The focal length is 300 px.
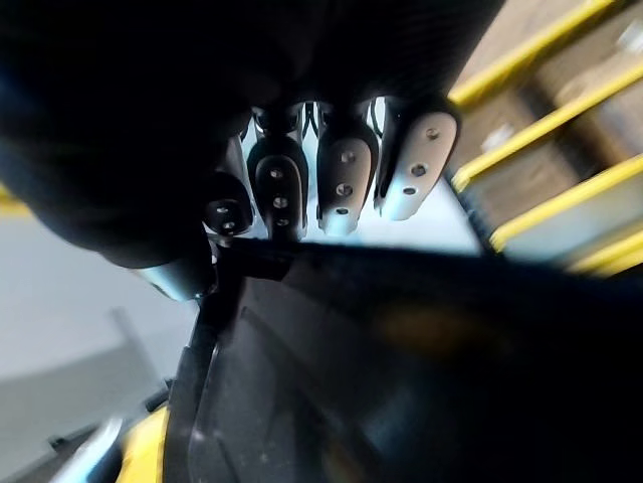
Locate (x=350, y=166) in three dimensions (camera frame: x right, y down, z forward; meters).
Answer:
(0.012, -0.028, 0.097)

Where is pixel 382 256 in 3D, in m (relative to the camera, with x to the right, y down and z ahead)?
(0.015, 0.001, 0.068)

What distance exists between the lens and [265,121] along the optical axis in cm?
8.7

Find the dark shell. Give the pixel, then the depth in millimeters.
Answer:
(402, 352), 58 millimeters

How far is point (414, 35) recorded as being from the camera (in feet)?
0.179

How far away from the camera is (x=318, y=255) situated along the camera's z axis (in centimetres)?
9.3

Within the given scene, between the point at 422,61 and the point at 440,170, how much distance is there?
0.045 meters

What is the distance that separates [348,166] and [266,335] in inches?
2.55

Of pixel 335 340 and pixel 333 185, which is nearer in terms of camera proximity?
pixel 335 340

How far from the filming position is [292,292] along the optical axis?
10.0cm

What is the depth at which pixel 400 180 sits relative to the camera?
0.099 metres

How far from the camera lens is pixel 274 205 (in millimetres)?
105

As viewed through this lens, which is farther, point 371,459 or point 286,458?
point 286,458

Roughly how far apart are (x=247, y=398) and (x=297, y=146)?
94 mm

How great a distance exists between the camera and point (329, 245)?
0.305 feet

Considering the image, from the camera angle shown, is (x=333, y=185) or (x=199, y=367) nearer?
(x=333, y=185)

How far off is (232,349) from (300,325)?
4.8cm

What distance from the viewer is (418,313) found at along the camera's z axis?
0.182 ft
